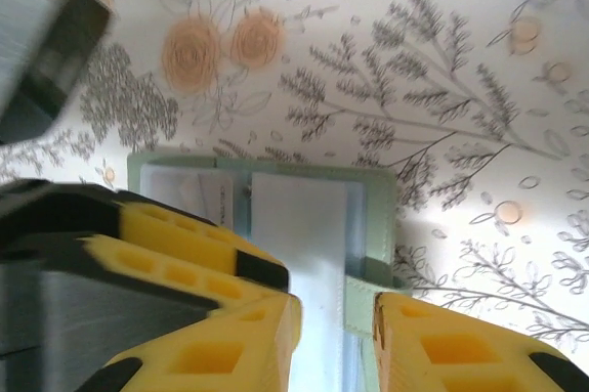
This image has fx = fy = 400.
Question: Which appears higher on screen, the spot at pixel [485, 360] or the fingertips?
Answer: The fingertips are higher in the photo.

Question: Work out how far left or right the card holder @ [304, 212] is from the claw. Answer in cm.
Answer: For the card holder @ [304, 212]: 1.0 cm left.

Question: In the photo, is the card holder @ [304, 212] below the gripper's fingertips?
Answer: No.

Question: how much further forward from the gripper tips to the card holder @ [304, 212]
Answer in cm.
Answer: 6.9 cm ahead.

